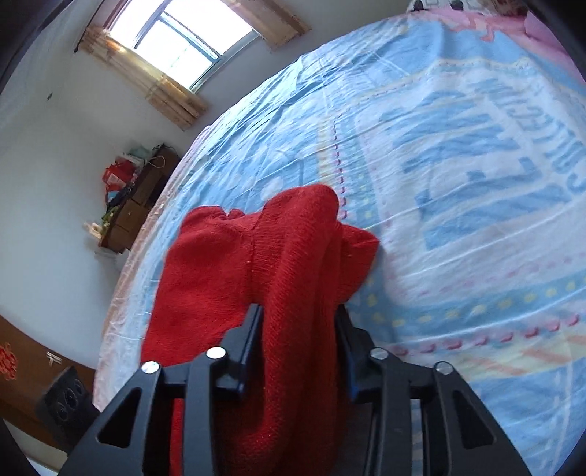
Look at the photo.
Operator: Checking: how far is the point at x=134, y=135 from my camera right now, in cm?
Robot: Roughly 181.4 cm from the viewpoint.
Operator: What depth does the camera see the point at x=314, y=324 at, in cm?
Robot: 9.2 cm, roughly.
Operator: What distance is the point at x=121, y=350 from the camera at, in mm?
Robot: Roughly 366 mm.
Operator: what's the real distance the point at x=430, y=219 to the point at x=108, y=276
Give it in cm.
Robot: I get 247.5 cm.
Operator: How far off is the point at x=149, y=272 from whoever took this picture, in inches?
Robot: Maybe 16.5 in.
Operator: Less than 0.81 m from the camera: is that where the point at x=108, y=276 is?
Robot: no
